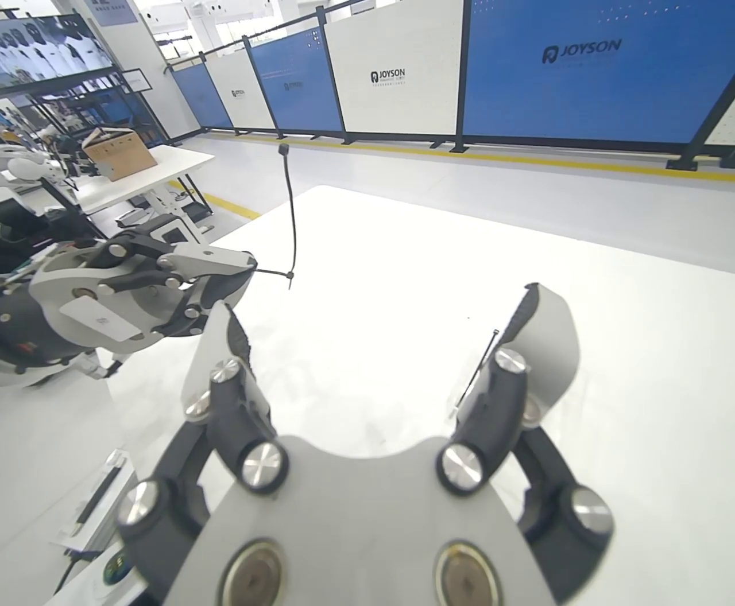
Query: What is the depth value of the surface at (124, 162) (feet)? Answer in a sentence.
Result: That's 4.3 feet.
Query: What depth does the camera see the surface at (160, 84) at (feet)? Tell me briefly.
Result: 13.6 feet.
Query: Does the surface at (244, 78) fall at a range of less than 20 feet from the camera?
Result: yes
Query: For this image, determine the depth of the surface at (126, 110). Answer in feet. Tell me briefly.
Result: About 12.2 feet from the camera.
Query: Tell me the distance between the surface at (244, 78) and the surface at (124, 162). Answer in feet. Tell me briefly.
Result: 9.7 feet
Query: Of the surface at (464, 391) and the surface at (221, 91), which has the smaller depth? Answer in a sentence.
Result: The closer one is the surface at (464, 391).
